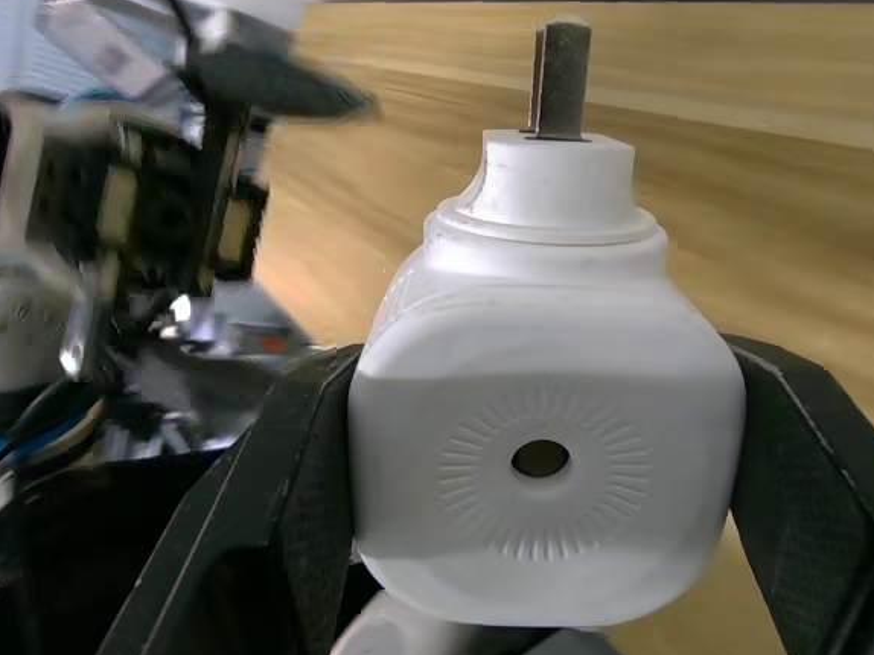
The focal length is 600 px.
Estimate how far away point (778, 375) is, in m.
0.078
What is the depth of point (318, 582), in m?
0.069
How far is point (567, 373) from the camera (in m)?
0.075
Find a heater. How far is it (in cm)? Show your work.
Pixel: (544, 451)
Opposite edges: (547, 25), (547, 625)
Size in pixels = 625 - 25 = 600 px
Physical size ≈ 8.7 cm
Distance = focal length · physical size / size in pixels = 600 · 8.7 / 600 = 8.7 cm
